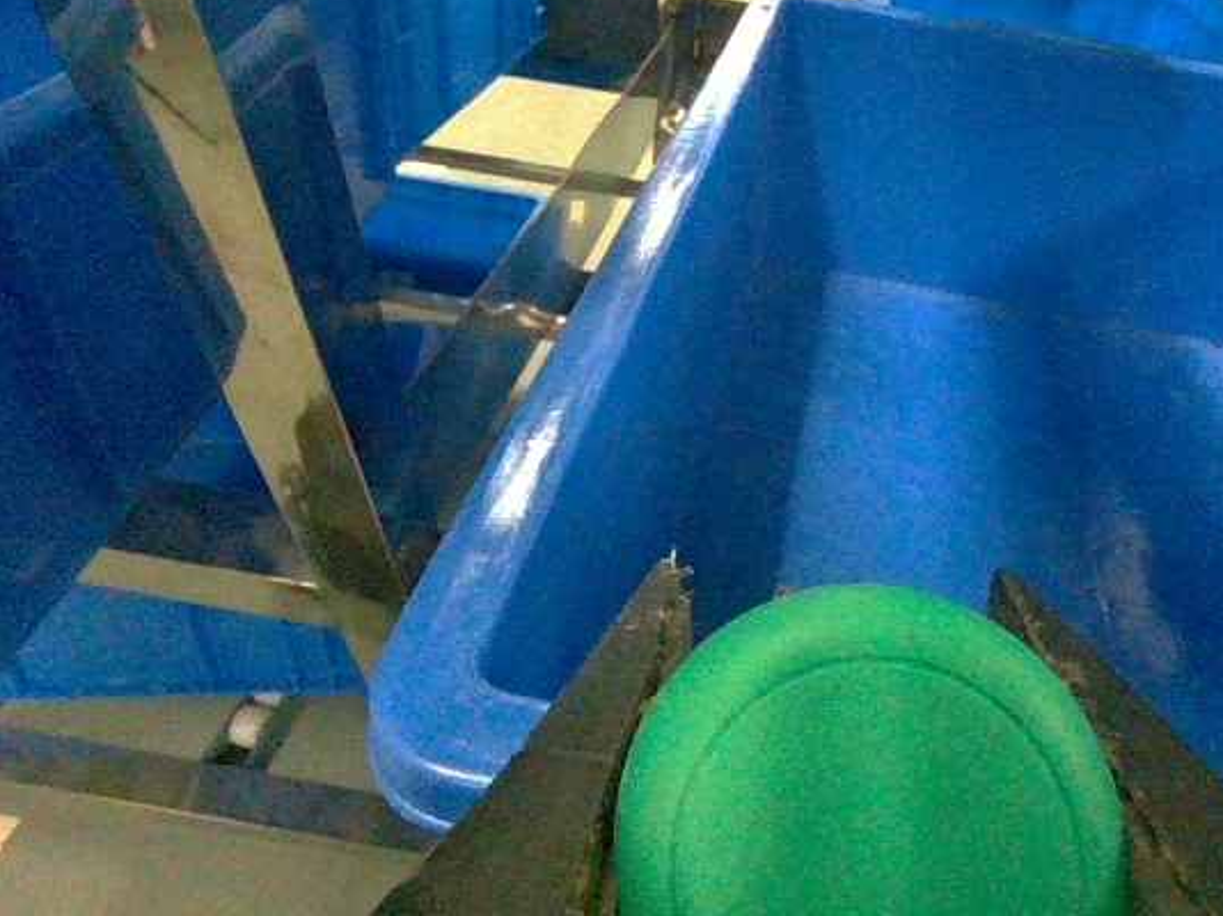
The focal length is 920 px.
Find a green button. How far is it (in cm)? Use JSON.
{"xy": [866, 770], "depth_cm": 6.7}
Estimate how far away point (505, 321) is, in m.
0.492
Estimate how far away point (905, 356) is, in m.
0.550
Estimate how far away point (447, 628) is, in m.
0.157
